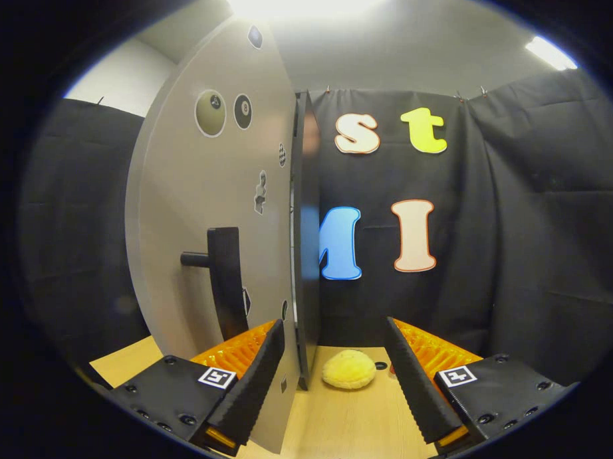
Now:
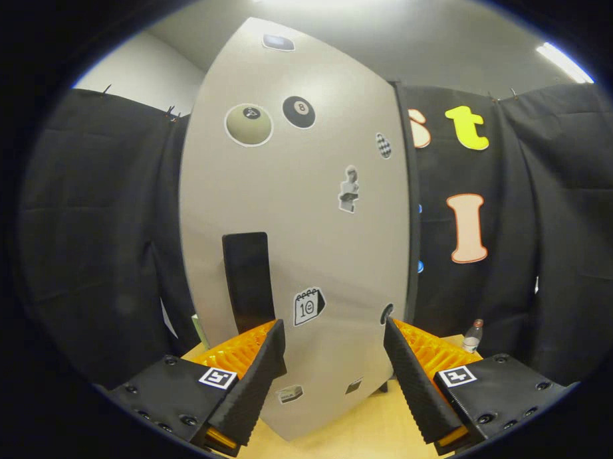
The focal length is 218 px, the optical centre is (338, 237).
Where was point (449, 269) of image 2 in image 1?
[392, 278]
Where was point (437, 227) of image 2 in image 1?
[379, 234]
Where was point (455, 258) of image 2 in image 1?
[398, 266]
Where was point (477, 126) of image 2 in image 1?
[435, 128]
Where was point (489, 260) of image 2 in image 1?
[439, 270]
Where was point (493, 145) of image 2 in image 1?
[454, 147]
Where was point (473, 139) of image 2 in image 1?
[428, 142]
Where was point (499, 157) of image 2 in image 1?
[460, 160]
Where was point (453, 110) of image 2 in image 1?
[410, 113]
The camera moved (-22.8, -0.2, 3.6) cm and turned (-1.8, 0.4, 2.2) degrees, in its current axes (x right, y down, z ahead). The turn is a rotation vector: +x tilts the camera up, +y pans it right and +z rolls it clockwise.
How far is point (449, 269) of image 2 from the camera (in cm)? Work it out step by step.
In image 1: (392, 278)
Lens distortion: too large to triangulate
Estimated depth ~ 75.3 cm
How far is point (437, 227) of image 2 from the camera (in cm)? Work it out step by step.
In image 1: (379, 234)
Lens distortion: too large to triangulate
Estimated depth ~ 74.9 cm
